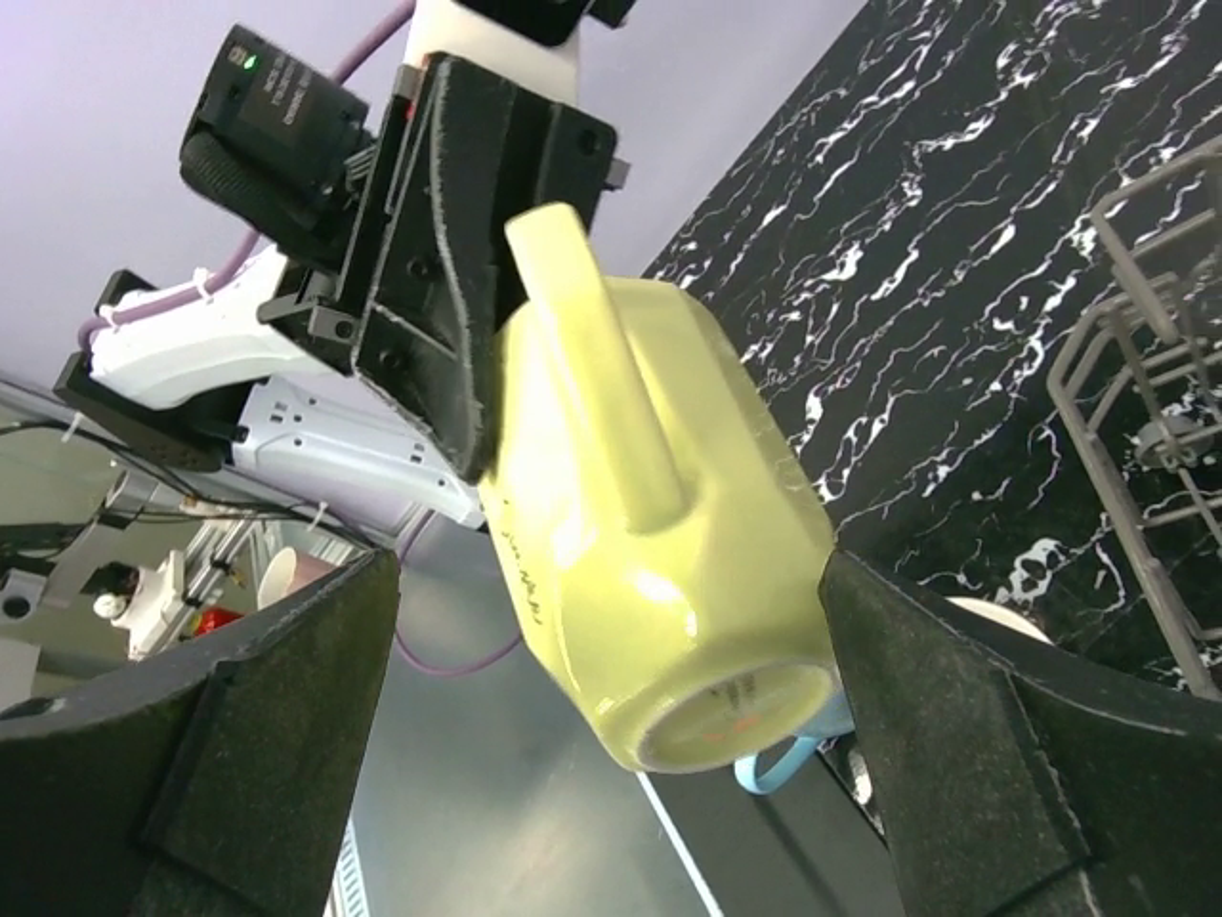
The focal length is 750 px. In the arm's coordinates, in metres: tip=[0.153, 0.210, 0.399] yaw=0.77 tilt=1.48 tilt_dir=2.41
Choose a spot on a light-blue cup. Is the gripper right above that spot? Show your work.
Light-blue cup: at (766, 784)
Where the gripper would land: (609, 564)
Error right in the picture ≈ -0.146 m (as if seen from straight overhead; perspective puts the point's pixel right of the landing spot)
Error up in the picture ≈ 0.020 m (as if seen from straight overhead; perspective puts the point's pixel below the landing spot)
Picture right, in the arm's axes = (cos(yaw), sin(yaw)) = (cos(0.77), sin(0.77)) = (0.718, 0.696)
Picture up, in the arm's axes = (-sin(yaw), cos(yaw)) = (-0.696, 0.718)
Move = error right × picture right + error up × picture up = -0.146 × (0.718, 0.696) + 0.020 × (-0.696, 0.718) = (-0.119, -0.087) m
New position = tip + move = (0.153, 0.210) + (-0.119, -0.087) = (0.034, 0.123) m
Length of the move = √((-0.119)² + (-0.087)²) = 0.147 m
Lined up (within 0.02 m)? 0.147 ≥ 0.02, so no
